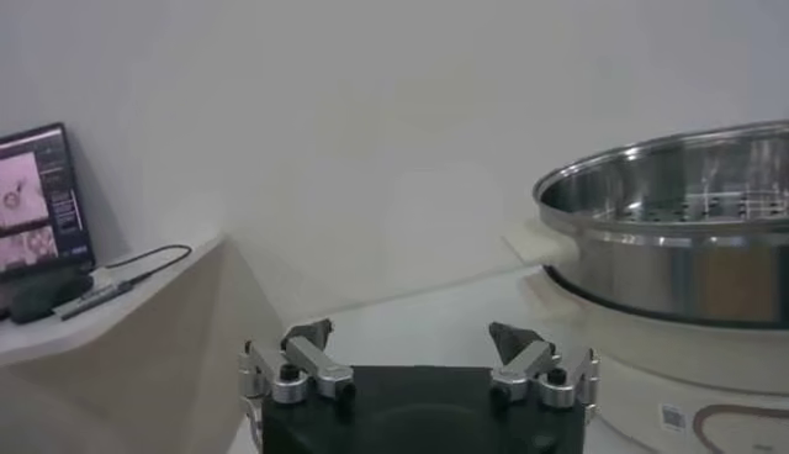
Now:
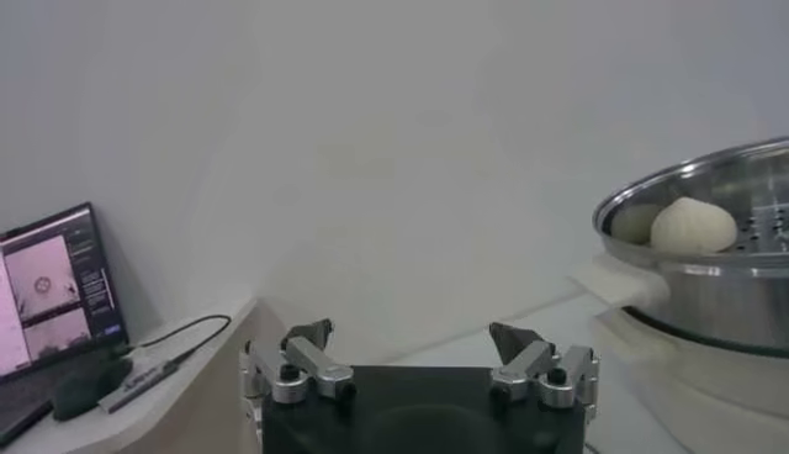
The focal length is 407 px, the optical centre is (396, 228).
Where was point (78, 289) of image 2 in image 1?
[47, 207]
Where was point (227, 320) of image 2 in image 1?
[187, 250]
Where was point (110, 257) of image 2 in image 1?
[81, 180]
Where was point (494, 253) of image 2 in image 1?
[456, 217]
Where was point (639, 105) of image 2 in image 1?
[611, 87]
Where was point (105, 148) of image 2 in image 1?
[80, 69]
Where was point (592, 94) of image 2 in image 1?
[567, 71]
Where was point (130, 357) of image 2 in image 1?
[92, 275]
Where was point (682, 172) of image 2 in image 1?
[626, 154]
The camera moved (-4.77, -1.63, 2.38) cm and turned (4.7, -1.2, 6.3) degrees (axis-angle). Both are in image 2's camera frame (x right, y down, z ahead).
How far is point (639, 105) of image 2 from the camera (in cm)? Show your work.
Same point in image 1: (611, 87)
Lens distortion: small
With the camera's turn undone = (611, 87) rotated by (-4.7, 1.2, -6.3) degrees = (601, 100)
Parallax in x = 601 - 639 = -38 px
Pixels from centre = 601 - 396 = 205 px
Depth = (focal length × move right - pixels from centre × move ahead) / parallax = (407 × (-4.77) - 205 × 2.38) / (-38) = (-1941.39 - 487.9) / (-38) = -2429.29 / (-38) = 63.9 cm
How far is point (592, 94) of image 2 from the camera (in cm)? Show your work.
Same point in image 1: (567, 71)
Lens distortion: small
With the camera's turn undone = (567, 71) rotated by (-4.7, 1.2, -6.3) degrees = (556, 89)
Parallax in x = 556 - 592 = -36 px
Pixels from centre = 556 - 396 = 160 px
Depth = (focal length × move right - pixels from centre × move ahead) / parallax = (407 × (-4.77) - 160 × 2.38) / (-36) = (-1941.39 - 380.8) / (-36) = -2322.19 / (-36) = 64.5 cm
